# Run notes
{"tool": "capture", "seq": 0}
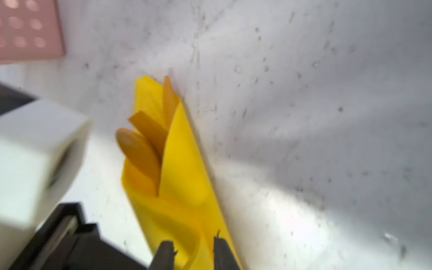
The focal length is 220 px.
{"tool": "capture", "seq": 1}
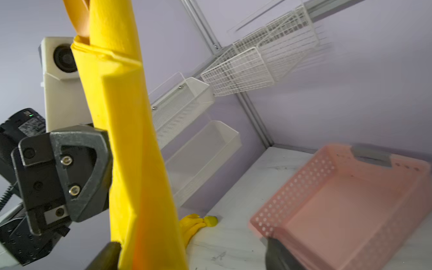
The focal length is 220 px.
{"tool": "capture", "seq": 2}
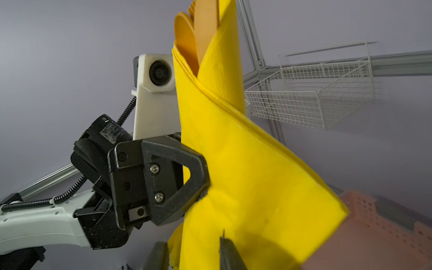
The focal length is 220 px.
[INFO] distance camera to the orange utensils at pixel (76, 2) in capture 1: 112 mm
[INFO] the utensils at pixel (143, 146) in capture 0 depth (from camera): 143 mm
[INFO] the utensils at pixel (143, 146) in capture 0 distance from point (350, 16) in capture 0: 123 mm
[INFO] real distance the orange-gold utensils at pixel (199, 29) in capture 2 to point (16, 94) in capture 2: 699 mm
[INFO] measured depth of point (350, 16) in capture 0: 83 mm
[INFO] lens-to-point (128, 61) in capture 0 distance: 156 mm
